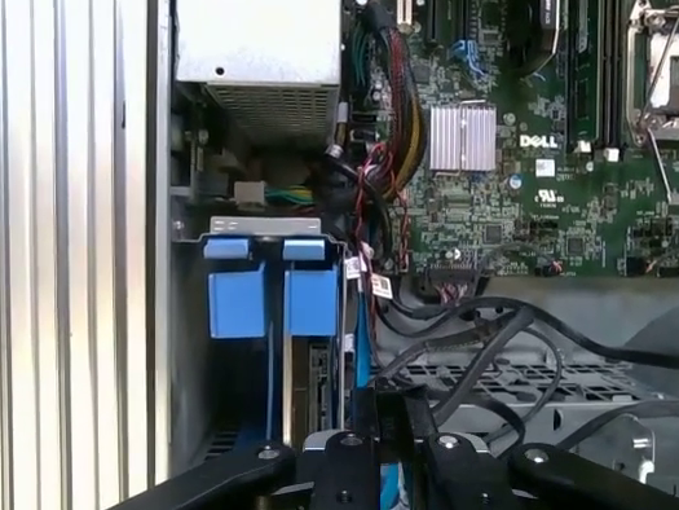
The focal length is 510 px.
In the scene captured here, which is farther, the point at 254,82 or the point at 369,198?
the point at 369,198

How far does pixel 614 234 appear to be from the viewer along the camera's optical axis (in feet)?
1.145

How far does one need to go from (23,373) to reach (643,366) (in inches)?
15.61

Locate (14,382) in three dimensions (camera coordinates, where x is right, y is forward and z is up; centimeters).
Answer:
(-22.1, 34.8, -8.7)

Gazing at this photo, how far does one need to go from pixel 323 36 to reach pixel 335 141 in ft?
0.456

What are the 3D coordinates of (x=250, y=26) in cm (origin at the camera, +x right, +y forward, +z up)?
(-3.3, 19.1, 8.6)

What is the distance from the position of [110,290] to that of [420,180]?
0.224 m

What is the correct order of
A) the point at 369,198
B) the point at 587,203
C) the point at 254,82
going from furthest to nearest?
the point at 587,203 → the point at 369,198 → the point at 254,82

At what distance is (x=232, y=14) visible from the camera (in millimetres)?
191

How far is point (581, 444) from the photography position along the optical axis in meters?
0.259

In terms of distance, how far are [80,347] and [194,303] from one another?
0.161 metres

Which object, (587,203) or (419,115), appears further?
(587,203)

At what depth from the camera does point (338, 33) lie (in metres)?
0.194

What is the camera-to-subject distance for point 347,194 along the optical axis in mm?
284

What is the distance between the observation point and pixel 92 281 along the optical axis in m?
0.352

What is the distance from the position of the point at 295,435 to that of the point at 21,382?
24.2 centimetres

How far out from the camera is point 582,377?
31.2cm

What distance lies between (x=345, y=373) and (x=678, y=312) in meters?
0.191

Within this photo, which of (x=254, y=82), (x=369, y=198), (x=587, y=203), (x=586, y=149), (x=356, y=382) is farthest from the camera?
(x=587, y=203)

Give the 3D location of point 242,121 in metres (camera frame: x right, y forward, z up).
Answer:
(-0.048, 0.253, 0.066)

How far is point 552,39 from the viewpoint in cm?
27.5

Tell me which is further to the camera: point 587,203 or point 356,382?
point 587,203

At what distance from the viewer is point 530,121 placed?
341 millimetres
